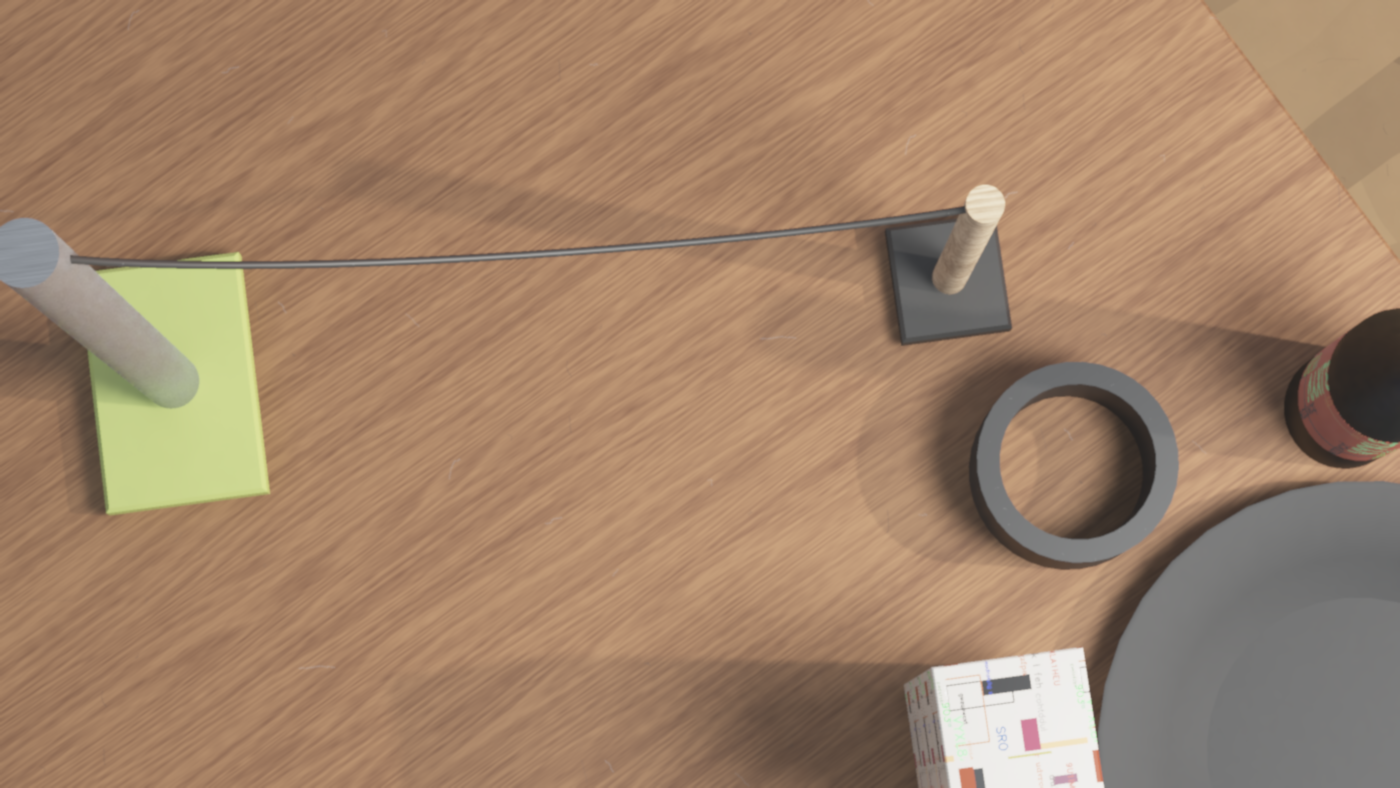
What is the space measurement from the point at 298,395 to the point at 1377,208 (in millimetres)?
1217

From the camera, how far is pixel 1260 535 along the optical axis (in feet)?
5.398

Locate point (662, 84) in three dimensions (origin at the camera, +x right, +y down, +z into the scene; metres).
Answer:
(-0.019, -0.157, 1.694)

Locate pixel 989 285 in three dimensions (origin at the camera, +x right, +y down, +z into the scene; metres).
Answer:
(0.144, -0.054, 1.666)

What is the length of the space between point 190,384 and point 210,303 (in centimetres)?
5.0

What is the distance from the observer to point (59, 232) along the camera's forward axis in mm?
1682

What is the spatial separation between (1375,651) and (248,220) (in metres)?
0.601

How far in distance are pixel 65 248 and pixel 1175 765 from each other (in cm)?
63.4

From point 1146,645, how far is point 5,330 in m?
0.588

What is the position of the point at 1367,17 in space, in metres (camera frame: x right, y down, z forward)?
(0.529, -0.298, 2.652)

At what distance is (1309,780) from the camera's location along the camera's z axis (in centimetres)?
164.5

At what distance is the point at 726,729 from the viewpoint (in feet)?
5.422

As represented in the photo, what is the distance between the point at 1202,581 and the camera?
164.3 centimetres

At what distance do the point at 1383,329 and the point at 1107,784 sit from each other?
26.9 cm

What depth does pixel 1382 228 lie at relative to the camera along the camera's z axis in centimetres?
263.0

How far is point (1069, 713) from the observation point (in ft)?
4.822

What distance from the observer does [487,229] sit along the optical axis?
1684 mm

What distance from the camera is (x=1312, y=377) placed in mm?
1601
